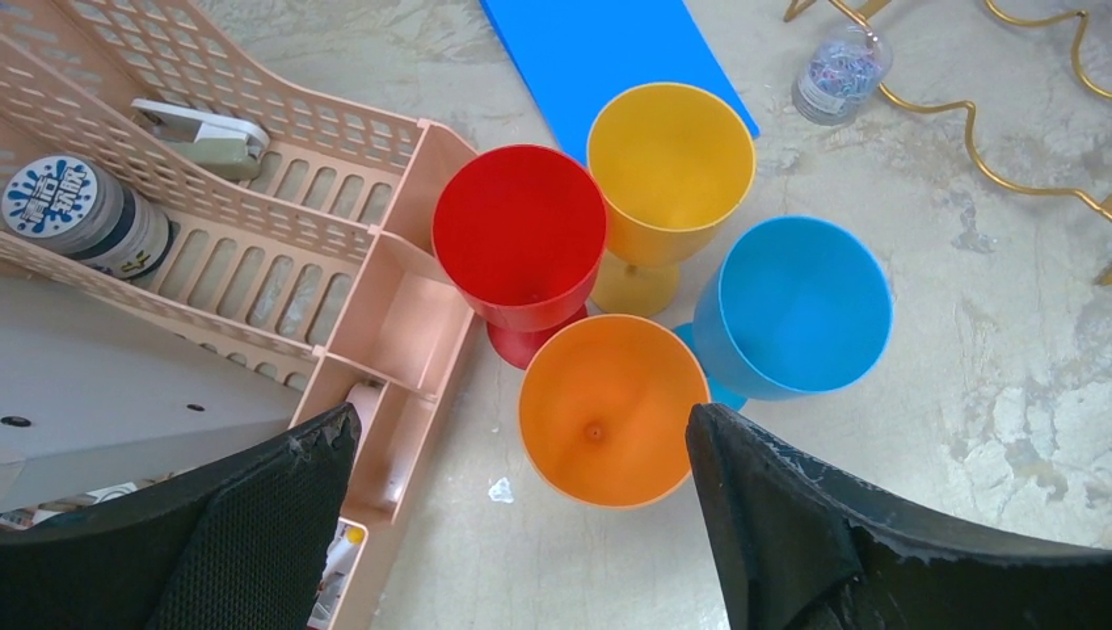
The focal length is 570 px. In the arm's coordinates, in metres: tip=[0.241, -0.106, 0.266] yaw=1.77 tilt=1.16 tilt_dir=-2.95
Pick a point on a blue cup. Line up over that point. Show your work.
Blue cup: at (800, 309)
Where the gripper would land: (541, 453)
Gap right in the image ≈ 0.144 m
Gap up in the image ≈ 0.085 m
Image right, in the arm's axes = (cos(yaw), sin(yaw)) = (cos(1.77), sin(1.77)) = (-0.198, 0.980)
Image up, in the arm's axes = (-sin(yaw), cos(yaw)) = (-0.980, -0.198)
Move = gap right · image right + gap up · image up = 0.144 · (-0.198, 0.980) + 0.085 · (-0.980, -0.198) = (-0.112, 0.124) m
New position = tip + move = (0.241, -0.106) + (-0.112, 0.124) = (0.129, 0.018) m
Length of the move = √((-0.112)² + 0.124²) = 0.167 m
Lined up before moving (within 0.02 m)? 0.167 ≥ 0.02, so no
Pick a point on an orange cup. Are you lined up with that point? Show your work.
Orange cup: at (606, 460)
Where the gripper would land: (541, 453)
Gap right in the image ≈ 0.036 m
Gap up in the image ≈ 0.004 m
Image right, in the arm's axes = (cos(yaw), sin(yaw)) = (cos(1.77), sin(1.77)) = (-0.198, 0.980)
Image up, in the arm's axes = (-sin(yaw), cos(yaw)) = (-0.980, -0.198)
Move = gap right · image right + gap up · image up = 0.036 · (-0.198, 0.980) + 0.004 · (-0.980, -0.198) = (-0.011, 0.034) m
New position = tip + move = (0.241, -0.106) + (-0.011, 0.034) = (0.230, -0.072) m
Length of the move = √((-0.011)² + 0.034²) = 0.036 m
Lined up (within 0.02 m)? 0.036 ≥ 0.02, so no
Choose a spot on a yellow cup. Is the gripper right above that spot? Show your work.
Yellow cup: at (670, 158)
Where the gripper would land: (541, 453)
Gap right in the image ≈ 0.073 m
Gap up in the image ≈ 0.174 m
Image right, in the arm's axes = (cos(yaw), sin(yaw)) = (cos(1.77), sin(1.77)) = (-0.198, 0.980)
Image up, in the arm's axes = (-sin(yaw), cos(yaw)) = (-0.980, -0.198)
Move = gap right · image right + gap up · image up = 0.073 · (-0.198, 0.980) + 0.174 · (-0.980, -0.198) = (-0.185, 0.037) m
New position = tip + move = (0.241, -0.106) + (-0.185, 0.037) = (0.056, -0.069) m
Length of the move = √((-0.185)² + 0.037²) = 0.189 m
Lined up (within 0.02 m)? 0.189 ≥ 0.02, so no
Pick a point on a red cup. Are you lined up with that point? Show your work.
Red cup: at (519, 236)
Where the gripper would land: (541, 453)
Gap right in the image ≈ -0.015 m
Gap up in the image ≈ 0.128 m
Image right, in the arm's axes = (cos(yaw), sin(yaw)) = (cos(1.77), sin(1.77)) = (-0.198, 0.980)
Image up, in the arm's axes = (-sin(yaw), cos(yaw)) = (-0.980, -0.198)
Move = gap right · image right + gap up · image up = -0.015 · (-0.198, 0.980) + 0.128 · (-0.980, -0.198) = (-0.122, -0.040) m
New position = tip + move = (0.241, -0.106) + (-0.122, -0.040) = (0.119, -0.146) m
Length of the move = √((-0.122)² + (-0.040)²) = 0.128 m
Lined up (within 0.02 m)? 0.128 ≥ 0.02, so no
